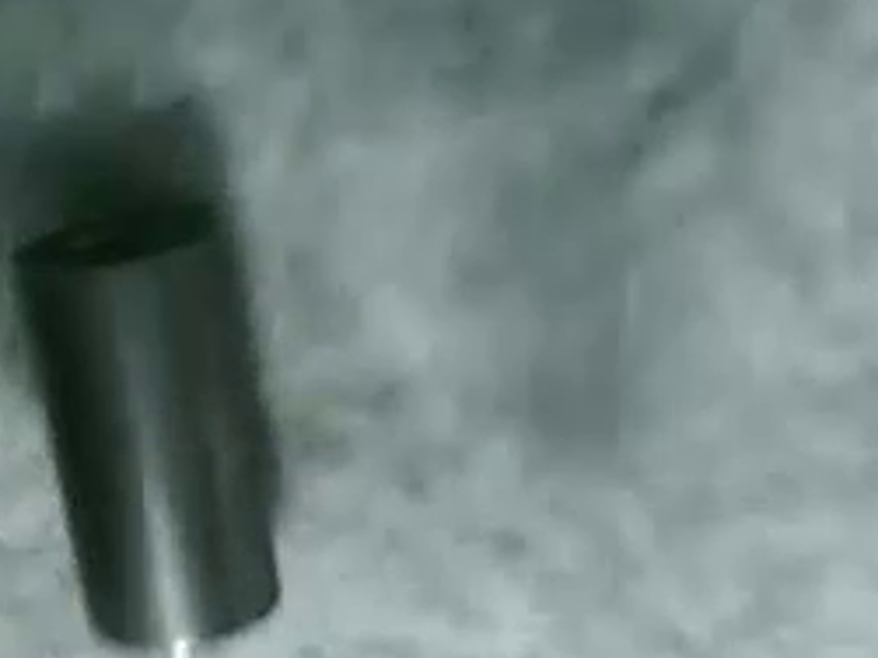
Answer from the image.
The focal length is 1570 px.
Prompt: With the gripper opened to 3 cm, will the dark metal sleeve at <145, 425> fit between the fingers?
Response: Yes.

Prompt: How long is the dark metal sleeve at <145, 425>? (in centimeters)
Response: Around 3.9 cm.

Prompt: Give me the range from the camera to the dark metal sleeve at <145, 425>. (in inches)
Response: Around 5.3 in.

